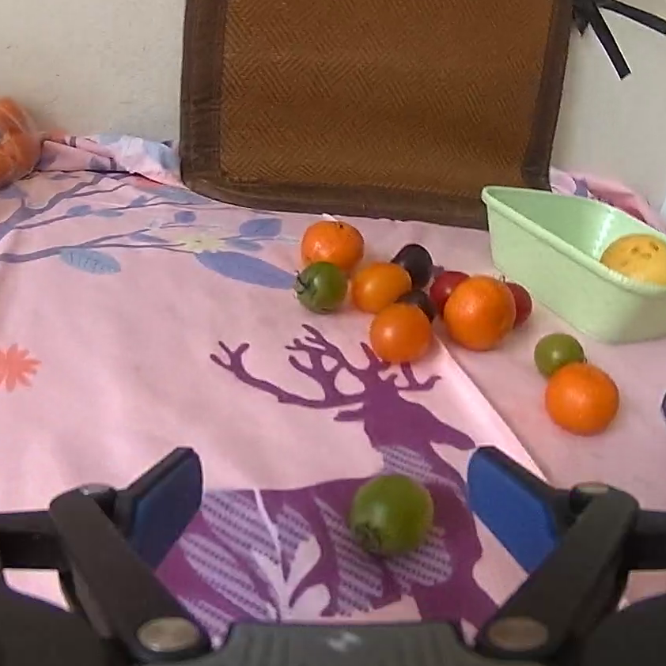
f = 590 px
> How wide is the green tomato where the fingers would close on it in centimeters?
3.0cm
> For the green basket and the brown woven mat, whose distance to the camera is larger?
the brown woven mat
> I want to know how far the yellow fruit is from the camera. (in centimeters)
38.6cm
> Calculate the distance from the green tomato at x=390, y=513 to the yellow fruit at x=639, y=259. (in centimeters)
29.8cm
